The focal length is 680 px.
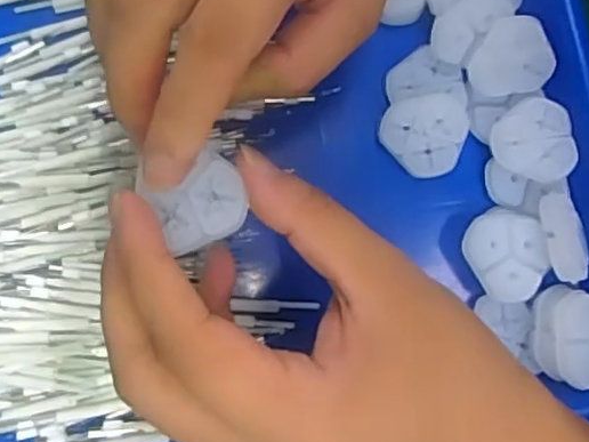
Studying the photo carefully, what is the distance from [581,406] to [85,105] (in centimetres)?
24.5

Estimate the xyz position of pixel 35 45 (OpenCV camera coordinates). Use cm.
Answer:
(-12.0, -8.1, 29.6)

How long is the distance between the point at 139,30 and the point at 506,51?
0.18m

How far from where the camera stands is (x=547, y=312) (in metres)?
0.31

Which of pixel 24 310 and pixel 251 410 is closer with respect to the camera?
pixel 251 410

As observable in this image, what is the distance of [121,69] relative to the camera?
0.20 metres

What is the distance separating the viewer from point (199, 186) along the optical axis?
21.6cm

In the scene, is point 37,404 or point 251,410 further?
point 37,404

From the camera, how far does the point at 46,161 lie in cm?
28.2

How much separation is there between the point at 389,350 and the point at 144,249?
8.0 cm

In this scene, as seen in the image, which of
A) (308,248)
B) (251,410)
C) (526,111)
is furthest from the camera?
(526,111)

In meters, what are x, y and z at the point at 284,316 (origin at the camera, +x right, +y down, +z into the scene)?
(-0.006, 0.041, 0.308)

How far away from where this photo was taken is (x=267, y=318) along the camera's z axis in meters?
0.31

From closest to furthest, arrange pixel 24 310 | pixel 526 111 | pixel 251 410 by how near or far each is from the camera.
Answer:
1. pixel 251 410
2. pixel 24 310
3. pixel 526 111

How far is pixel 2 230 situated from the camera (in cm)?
27.8

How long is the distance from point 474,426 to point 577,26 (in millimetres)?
200

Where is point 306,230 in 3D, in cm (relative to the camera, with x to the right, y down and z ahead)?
(0.3, 0.2, 21.7)

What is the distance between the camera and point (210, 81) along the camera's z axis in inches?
7.42

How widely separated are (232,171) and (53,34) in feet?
0.47

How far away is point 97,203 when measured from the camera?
289 mm

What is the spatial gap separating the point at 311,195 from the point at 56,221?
127mm

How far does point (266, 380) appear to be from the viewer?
192mm

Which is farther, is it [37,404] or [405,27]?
[405,27]
